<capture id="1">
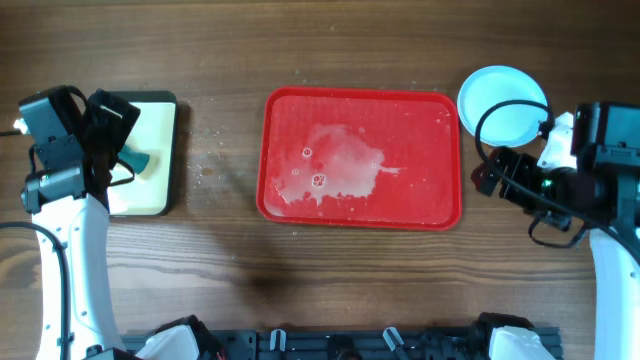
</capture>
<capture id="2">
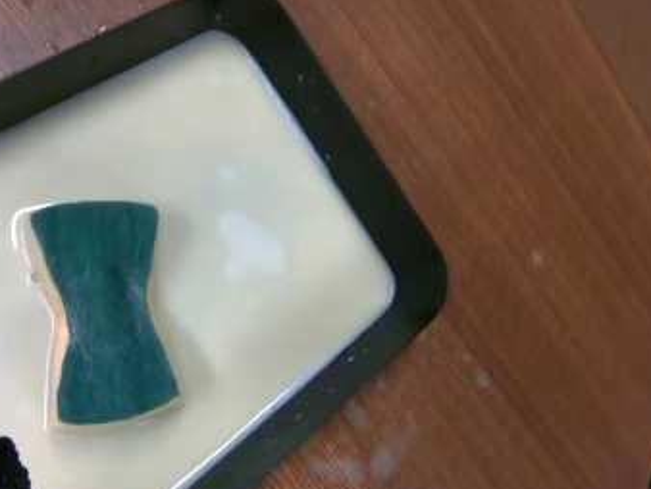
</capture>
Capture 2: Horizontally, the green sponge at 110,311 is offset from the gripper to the left.
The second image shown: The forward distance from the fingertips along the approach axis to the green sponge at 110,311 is 0.140 m.
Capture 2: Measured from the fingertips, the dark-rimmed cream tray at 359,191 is 0.239 m away.
